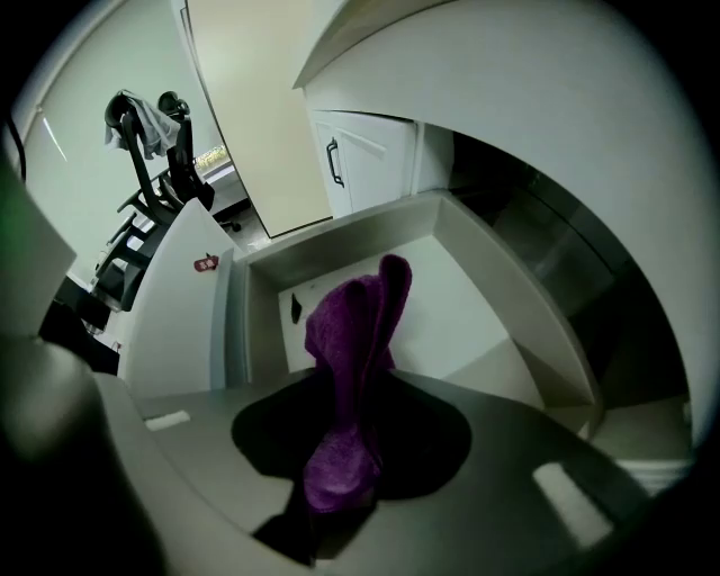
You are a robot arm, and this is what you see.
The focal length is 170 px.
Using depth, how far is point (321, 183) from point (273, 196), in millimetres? around 295 millimetres
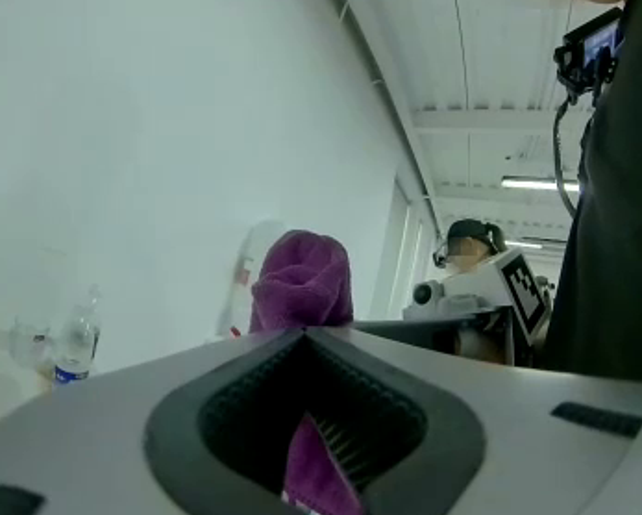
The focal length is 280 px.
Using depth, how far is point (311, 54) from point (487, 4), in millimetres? around 1200 millimetres
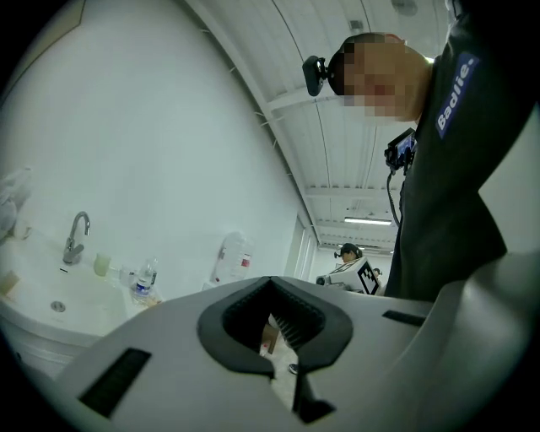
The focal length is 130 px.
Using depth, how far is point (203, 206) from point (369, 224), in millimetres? around 4020 millimetres
